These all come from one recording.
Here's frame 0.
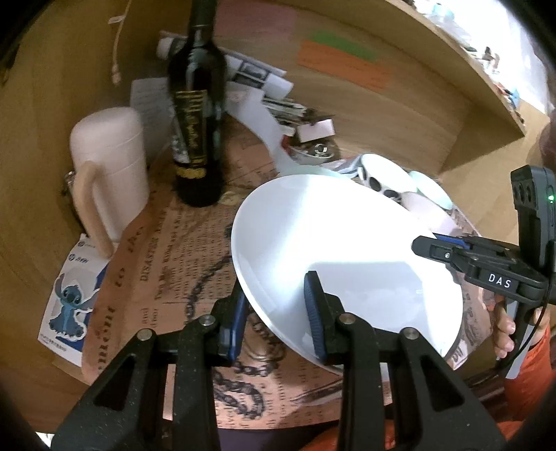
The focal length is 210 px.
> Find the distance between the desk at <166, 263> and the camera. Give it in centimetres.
21.1
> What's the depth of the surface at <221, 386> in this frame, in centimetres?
12.9
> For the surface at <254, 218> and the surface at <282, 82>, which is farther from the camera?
surface at <282, 82>
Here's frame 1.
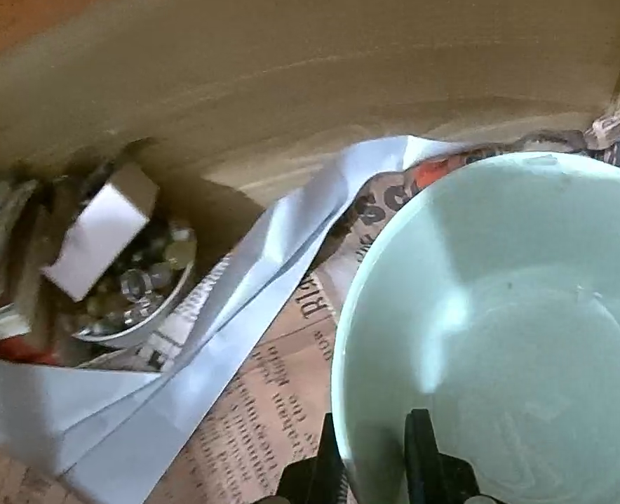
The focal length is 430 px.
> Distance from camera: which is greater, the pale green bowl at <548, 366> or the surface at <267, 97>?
surface at <267, 97>
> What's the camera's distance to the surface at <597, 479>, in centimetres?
10.7
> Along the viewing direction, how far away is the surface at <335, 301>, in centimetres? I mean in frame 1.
27.4
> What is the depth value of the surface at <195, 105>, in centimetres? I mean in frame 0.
18.5
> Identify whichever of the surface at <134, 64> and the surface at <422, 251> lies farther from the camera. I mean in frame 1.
surface at <134, 64>
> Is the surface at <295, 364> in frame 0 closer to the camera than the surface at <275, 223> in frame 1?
yes
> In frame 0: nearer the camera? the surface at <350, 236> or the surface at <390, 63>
surface at <350, 236>
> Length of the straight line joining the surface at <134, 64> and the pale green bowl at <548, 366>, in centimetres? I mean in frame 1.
27.2
